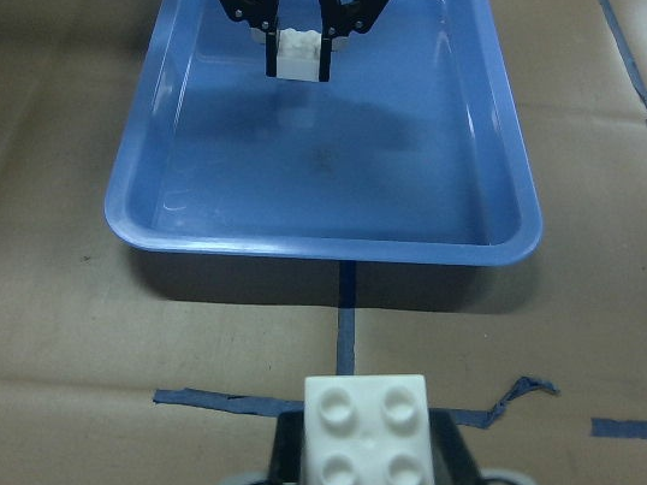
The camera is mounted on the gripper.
the spot at (637,455) range from camera	293 millimetres.
the spot at (29,146) range from camera	395 millimetres.
the spot at (126,478) camera range	276 millimetres.
lens-to-spot at (362,439) distance	135 millimetres.
the spot at (200,306) depth estimate	329 millimetres.
d(the spot at (29,146), the spot at (126,478))	246 millimetres.
estimated 3D distance, the spot at (362,439) to the spot at (308,152)	289 millimetres.
the spot at (333,92) z-depth	437 millimetres.
